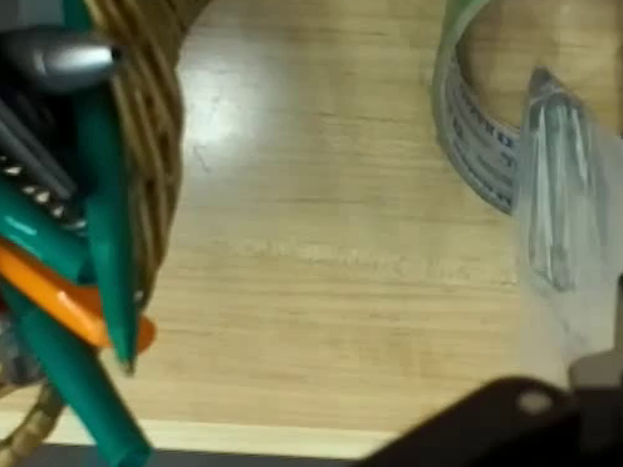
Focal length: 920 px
- Check: pixel (165, 57) nearer than 26 cm to camera?
- yes
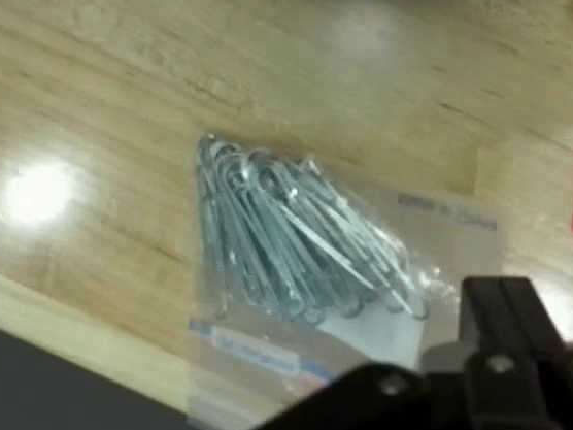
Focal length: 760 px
- Check: pixel (564, 276) nearer than 15 cm to camera?
- no
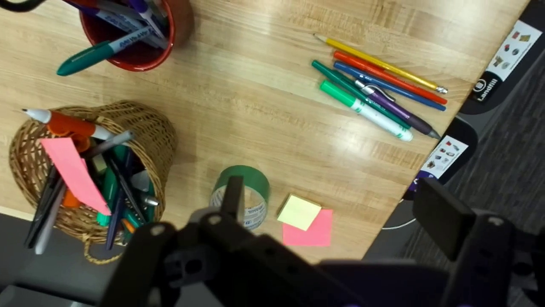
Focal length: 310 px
- Check: the green tape at (255, 182) nearer than 20 cm to camera?
- no
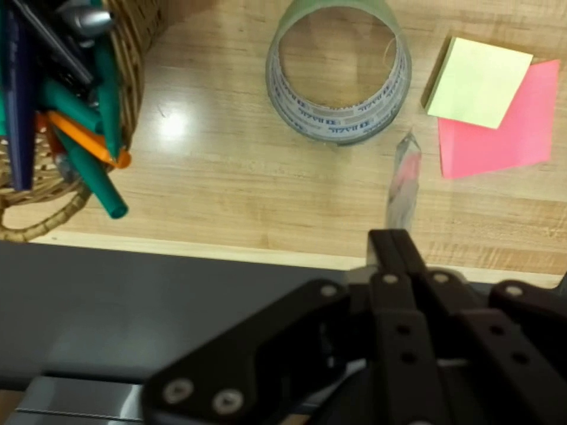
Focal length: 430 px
- Check: the pink note at (525, 141) nearer than 20 cm to camera?
- no
